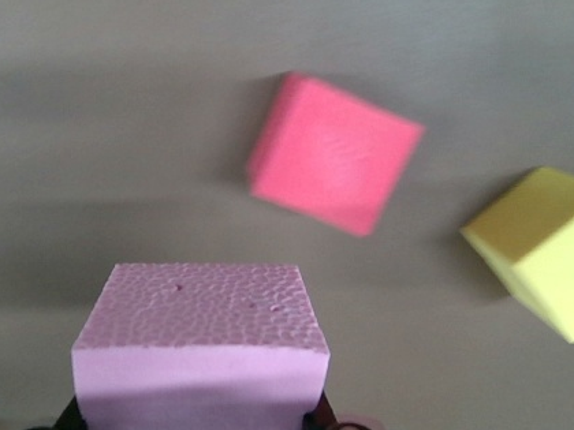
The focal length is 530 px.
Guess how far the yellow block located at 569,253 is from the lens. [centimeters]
28.7
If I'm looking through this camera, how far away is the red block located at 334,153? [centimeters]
25.6
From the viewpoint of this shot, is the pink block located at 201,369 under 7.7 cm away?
no
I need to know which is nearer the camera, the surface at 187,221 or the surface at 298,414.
surface at 298,414
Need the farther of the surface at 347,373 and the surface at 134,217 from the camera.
surface at 347,373
